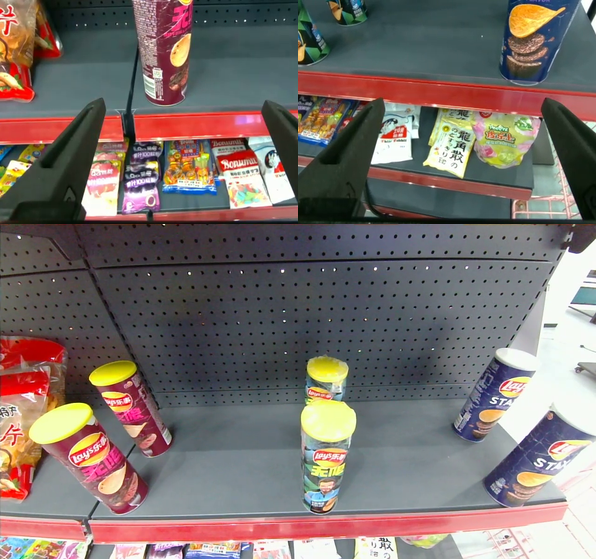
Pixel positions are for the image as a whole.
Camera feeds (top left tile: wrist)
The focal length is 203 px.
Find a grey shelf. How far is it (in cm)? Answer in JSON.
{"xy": [251, 80], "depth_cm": 34.3}
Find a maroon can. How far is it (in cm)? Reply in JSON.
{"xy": [160, 56], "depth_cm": 24.1}
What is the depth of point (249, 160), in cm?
68.4
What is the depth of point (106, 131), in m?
0.289
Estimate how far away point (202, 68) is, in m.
0.370
